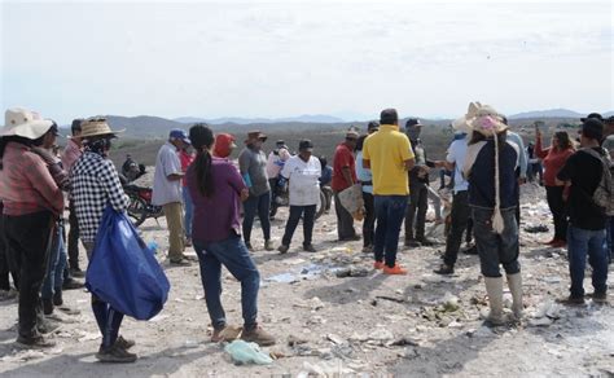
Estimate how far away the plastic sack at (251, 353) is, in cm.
496.9
